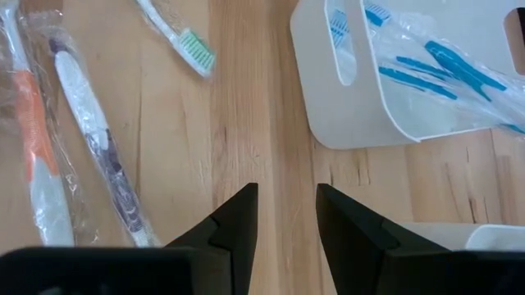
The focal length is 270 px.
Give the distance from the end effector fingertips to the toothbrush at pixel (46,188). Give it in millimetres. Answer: About 129 mm.
